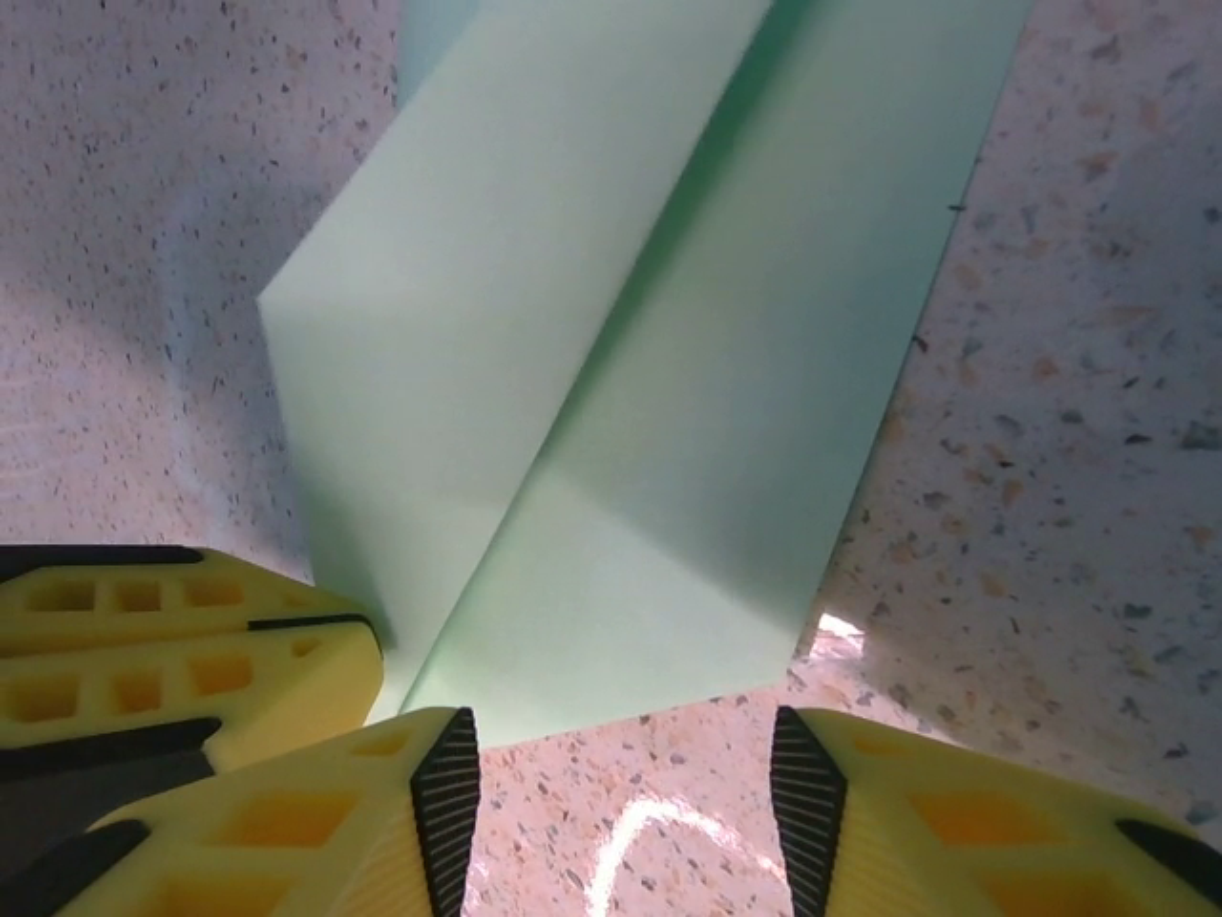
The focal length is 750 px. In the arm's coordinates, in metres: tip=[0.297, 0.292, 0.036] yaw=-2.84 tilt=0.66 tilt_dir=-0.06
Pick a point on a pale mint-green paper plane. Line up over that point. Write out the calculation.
Pale mint-green paper plane: at (707, 186)
Going straight down, the gripper lands at: (732, 654)
Offset right in the picture ≈ -0.004 m
Offset up in the picture ≈ 0.068 m
Picture right, in the arm's axes = (cos(yaw), sin(yaw)) = (cos(-2.84), sin(-2.84)) = (-0.955, -0.297)
Picture up, in the arm's axes = (-sin(yaw), cos(yaw)) = (0.297, -0.955)
Move = offset right × picture right + offset up × picture up = -0.004 × (-0.955, -0.297) + 0.068 × (0.297, -0.955) = (0.024, -0.064) m
Goal = tip + move = (0.297, 0.292) + (0.024, -0.064) = (0.321, 0.228) m
Length of the move = √(0.024² + (-0.064)²) = 0.068 m
Lined up before moving (within 0.02 m)? 0.068 ≥ 0.02, so no
